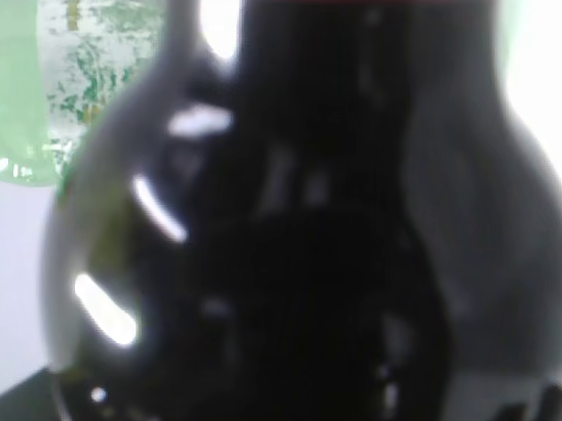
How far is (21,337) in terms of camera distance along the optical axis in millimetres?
439

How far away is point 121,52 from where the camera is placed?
0.491 ft

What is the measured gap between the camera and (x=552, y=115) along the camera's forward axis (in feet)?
0.53

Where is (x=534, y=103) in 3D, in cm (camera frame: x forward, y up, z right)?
(16.7, 3.5, 8.3)

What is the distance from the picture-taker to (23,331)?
436 mm

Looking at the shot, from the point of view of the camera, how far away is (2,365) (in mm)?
449

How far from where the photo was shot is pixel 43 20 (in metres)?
0.14

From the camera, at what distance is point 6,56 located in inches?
5.68

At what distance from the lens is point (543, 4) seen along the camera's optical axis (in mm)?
159

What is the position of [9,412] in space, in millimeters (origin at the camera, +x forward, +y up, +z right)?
(71, -28, -38)

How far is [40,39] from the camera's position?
144 millimetres
